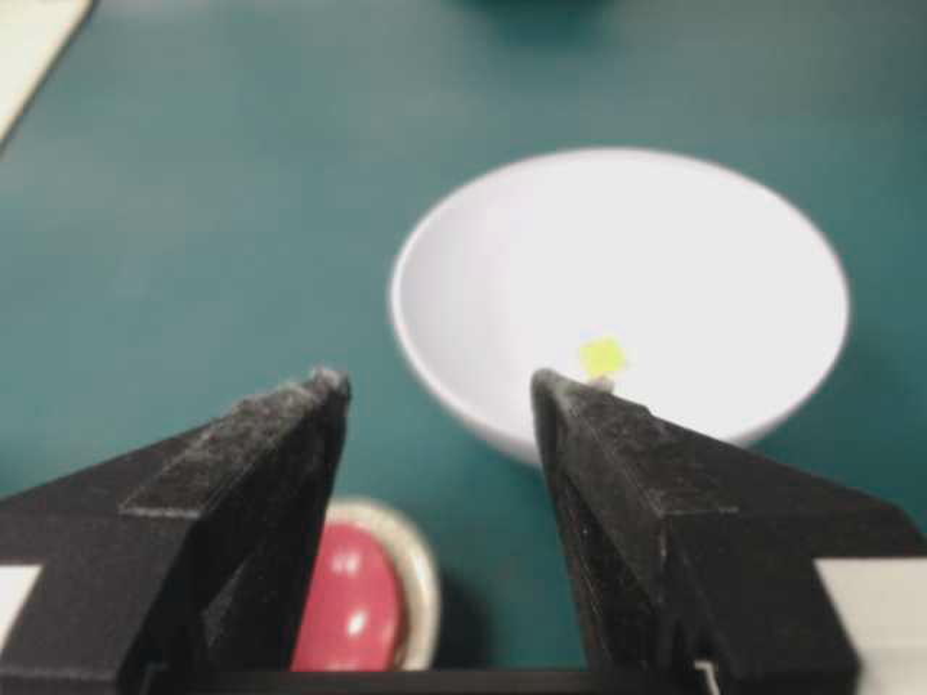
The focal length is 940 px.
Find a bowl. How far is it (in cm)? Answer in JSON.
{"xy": [661, 257], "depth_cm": 38.4}
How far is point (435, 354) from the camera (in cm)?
32.7
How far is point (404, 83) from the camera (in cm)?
55.3
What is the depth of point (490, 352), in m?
0.36
